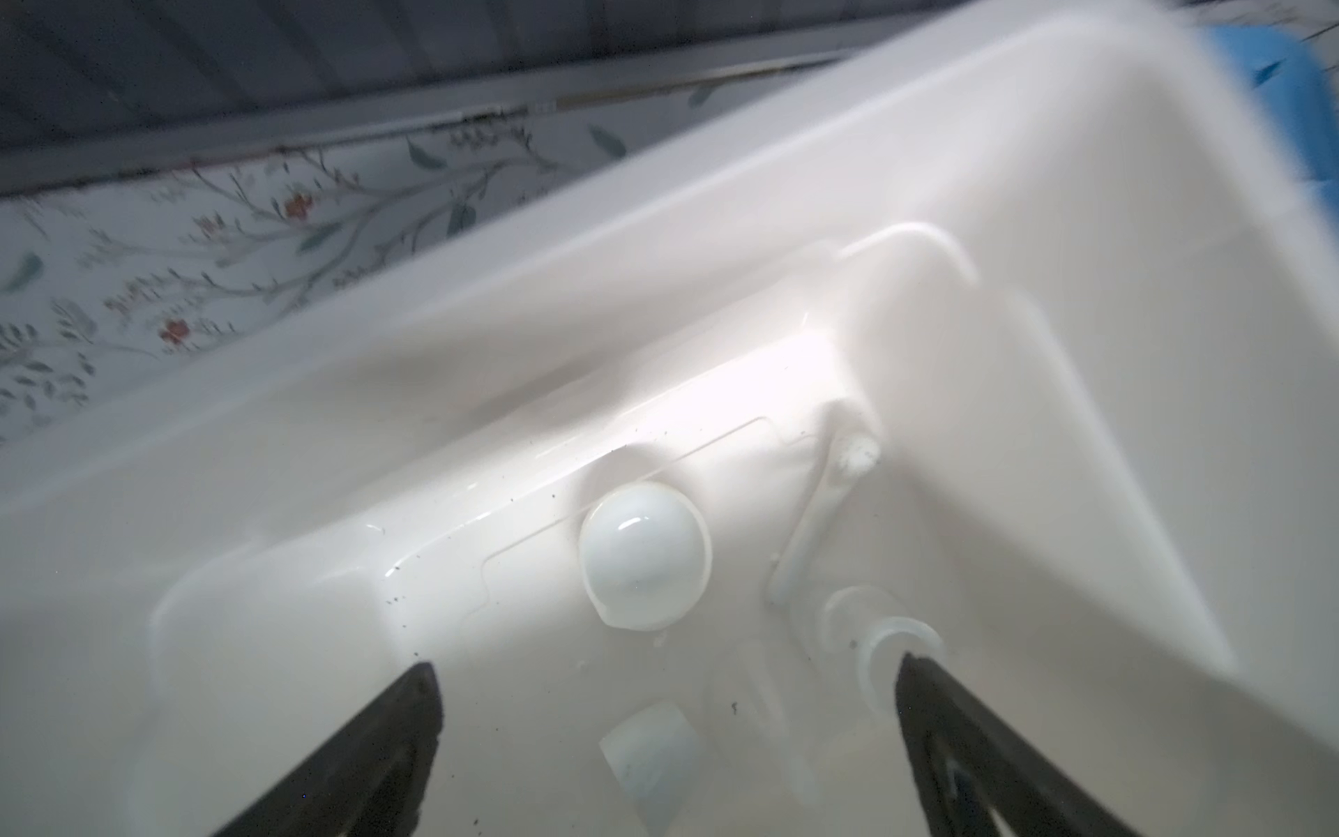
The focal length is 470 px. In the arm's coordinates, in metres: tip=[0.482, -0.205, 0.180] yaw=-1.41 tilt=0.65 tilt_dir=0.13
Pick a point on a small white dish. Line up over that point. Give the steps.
Small white dish: at (646, 555)
Going straight down, the gripper lands at: (659, 580)
Offset right in the image ≈ -0.006 m
Offset up in the image ≈ 0.011 m
Image right, in the arm's axes = (cos(yaw), sin(yaw)) = (cos(-1.41), sin(-1.41)) = (0.160, -0.987)
Image up, in the arm's axes = (-sin(yaw), cos(yaw)) = (0.987, 0.160)
Move = offset right × image right + offset up × image up = -0.006 × (0.160, -0.987) + 0.011 × (0.987, 0.160) = (0.010, 0.008) m
New position = tip + move = (0.482, -0.205) + (0.010, 0.008) = (0.492, -0.197) m
Distance to move = √(0.010² + 0.008²) = 0.013 m
Lined up before the move (within 0.02 m)? 0.013 < 0.02, so yes
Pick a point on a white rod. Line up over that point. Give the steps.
White rod: at (818, 522)
Going straight down, the gripper lands at: (659, 580)
Offset right in the image ≈ 0.086 m
Offset up in the image ≈ 0.028 m
Image right, in the arm's axes = (cos(yaw), sin(yaw)) = (cos(-1.41), sin(-1.41)) = (0.160, -0.987)
Image up, in the arm's axes = (-sin(yaw), cos(yaw)) = (0.987, 0.160)
Move = offset right × image right + offset up × image up = 0.086 × (0.160, -0.987) + 0.028 × (0.987, 0.160) = (0.041, -0.080) m
New position = tip + move = (0.482, -0.205) + (0.041, -0.080) = (0.523, -0.285) m
Distance to move = √(0.041² + (-0.080)²) = 0.090 m
Lined up before the move (within 0.02 m)? 0.090 ≥ 0.02, so no
